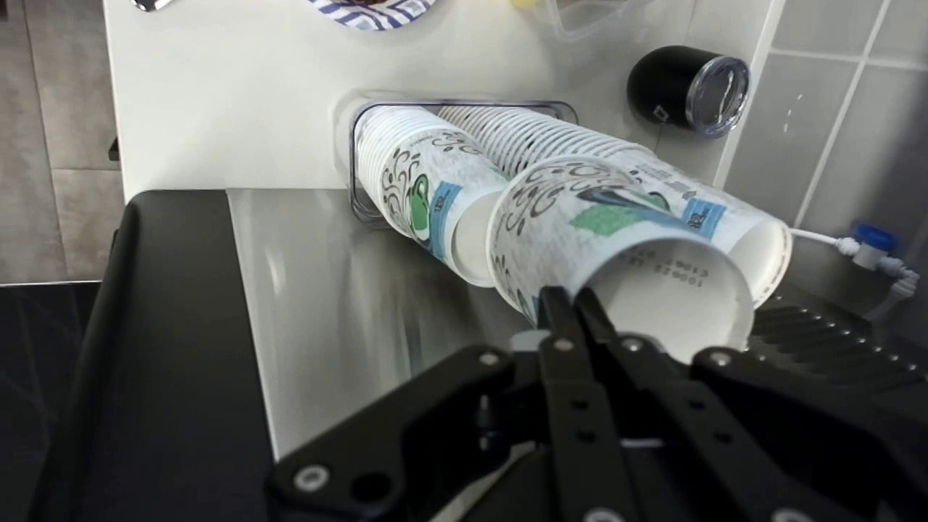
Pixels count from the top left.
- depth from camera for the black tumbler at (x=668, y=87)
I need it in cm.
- approx. 57.0 cm
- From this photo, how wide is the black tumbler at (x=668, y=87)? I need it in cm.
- approx. 8.4 cm
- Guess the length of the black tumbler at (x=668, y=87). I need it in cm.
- approx. 12.8 cm
